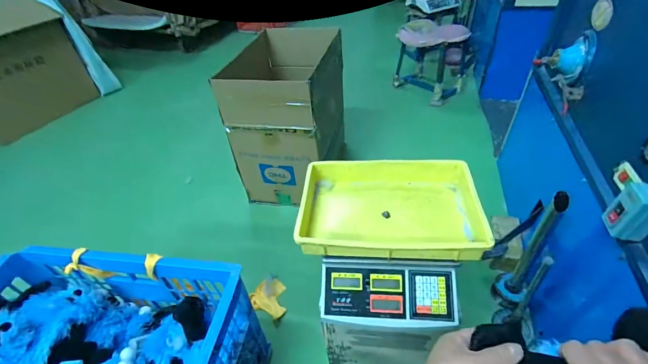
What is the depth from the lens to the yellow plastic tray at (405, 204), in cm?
68.5
